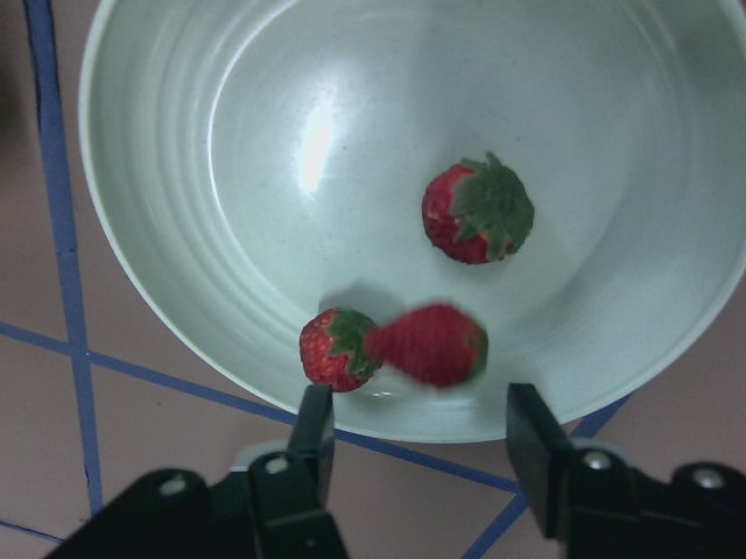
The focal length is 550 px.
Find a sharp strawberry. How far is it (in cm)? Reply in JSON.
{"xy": [336, 347], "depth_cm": 19.6}
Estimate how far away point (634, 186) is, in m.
0.160
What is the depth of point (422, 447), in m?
0.269
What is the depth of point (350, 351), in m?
0.197
